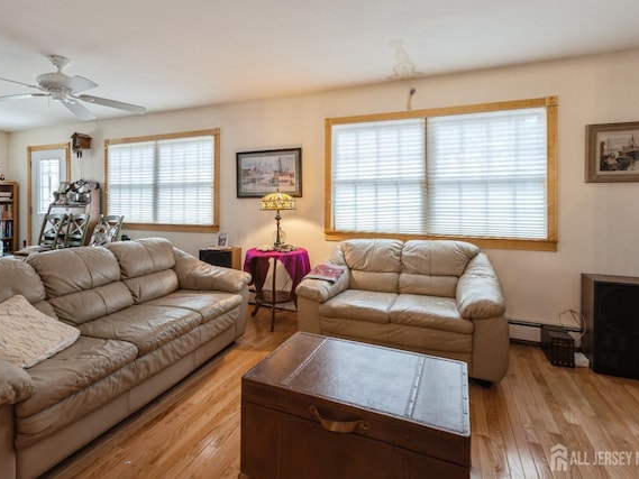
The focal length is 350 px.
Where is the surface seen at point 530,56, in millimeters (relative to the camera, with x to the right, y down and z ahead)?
(1809, -1573, 3036)

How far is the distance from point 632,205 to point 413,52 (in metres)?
2.22

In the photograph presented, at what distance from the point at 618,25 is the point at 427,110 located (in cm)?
144

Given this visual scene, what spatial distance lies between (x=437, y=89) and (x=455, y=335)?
2.40 metres

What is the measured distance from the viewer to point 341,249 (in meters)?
3.51

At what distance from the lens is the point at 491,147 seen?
3314 millimetres

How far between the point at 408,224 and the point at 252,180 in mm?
1928

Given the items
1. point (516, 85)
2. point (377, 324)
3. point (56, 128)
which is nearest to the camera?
point (377, 324)

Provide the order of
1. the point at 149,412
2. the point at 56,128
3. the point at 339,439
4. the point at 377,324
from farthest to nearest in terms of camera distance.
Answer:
1. the point at 56,128
2. the point at 377,324
3. the point at 149,412
4. the point at 339,439

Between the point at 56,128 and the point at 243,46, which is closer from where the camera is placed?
the point at 243,46

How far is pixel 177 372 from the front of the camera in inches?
90.3

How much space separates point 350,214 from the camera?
3830 mm

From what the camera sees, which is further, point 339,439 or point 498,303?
point 498,303

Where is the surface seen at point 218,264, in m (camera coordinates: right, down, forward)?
(-1.17, 0.28, 3.95)

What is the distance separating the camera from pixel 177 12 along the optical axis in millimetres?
2319

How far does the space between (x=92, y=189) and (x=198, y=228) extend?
1.89m

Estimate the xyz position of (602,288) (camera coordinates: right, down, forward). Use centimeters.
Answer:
(208, 36, 262)

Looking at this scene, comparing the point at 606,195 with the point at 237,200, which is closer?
the point at 606,195

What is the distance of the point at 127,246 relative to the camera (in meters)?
2.89

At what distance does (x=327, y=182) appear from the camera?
3.87 meters

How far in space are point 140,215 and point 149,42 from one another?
2775 millimetres

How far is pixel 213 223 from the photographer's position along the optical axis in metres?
4.44

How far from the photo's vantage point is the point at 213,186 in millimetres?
4423
